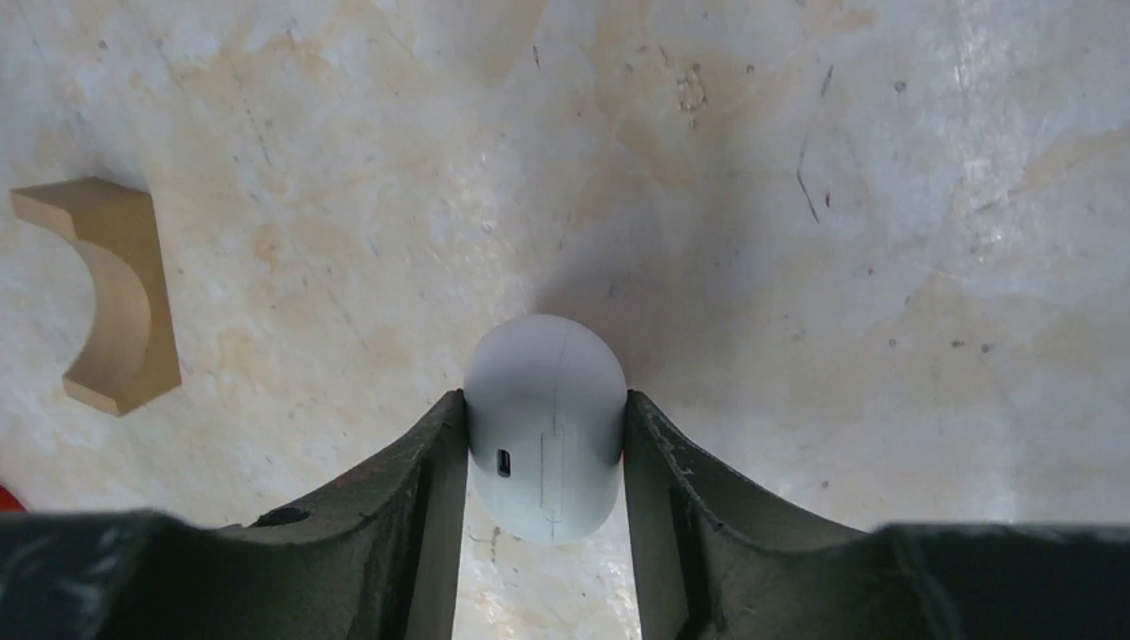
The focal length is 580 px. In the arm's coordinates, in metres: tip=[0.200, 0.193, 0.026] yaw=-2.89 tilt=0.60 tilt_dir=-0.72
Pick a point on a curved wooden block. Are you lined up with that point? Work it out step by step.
Curved wooden block: pixel (96, 212)
Going straight down, the gripper lands at: (549, 403)
Offset right in the image: about -0.141 m
Offset up in the image: about 0.040 m
Image right, in the arm's axes = (cos(yaw), sin(yaw)) = (cos(-2.89), sin(-2.89)) = (-0.969, -0.249)
Image up, in the arm's axes = (-sin(yaw), cos(yaw)) = (0.249, -0.969)
Move = offset right * image right + offset up * image up = -0.141 * (-0.969, -0.249) + 0.040 * (0.249, -0.969) = (0.147, -0.004) m
New position = tip + move = (0.200, 0.193) + (0.147, -0.004) = (0.347, 0.189) m
Distance to move = sqrt(0.147^2 + (-0.004)^2) = 0.147 m
Lined up (within 0.02 m)? 0.147 >= 0.02, so no
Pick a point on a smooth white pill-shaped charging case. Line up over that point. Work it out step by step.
Smooth white pill-shaped charging case: pixel (543, 386)
Going straight down, the gripper lands at: (549, 403)
Offset right in the image: about 0.004 m
Offset up in the image: about 0.013 m
Image right, in the arm's axes = (cos(yaw), sin(yaw)) = (cos(-2.89), sin(-2.89)) = (-0.969, -0.249)
Image up, in the arm's axes = (-sin(yaw), cos(yaw)) = (0.249, -0.969)
Move = offset right * image right + offset up * image up = 0.004 * (-0.969, -0.249) + 0.013 * (0.249, -0.969) = (-0.001, -0.014) m
New position = tip + move = (0.200, 0.193) + (-0.001, -0.014) = (0.199, 0.179) m
Distance to move = sqrt((-0.001)^2 + (-0.014)^2) = 0.014 m
Lined up before the move (within 0.02 m)? 0.014 < 0.02, so yes
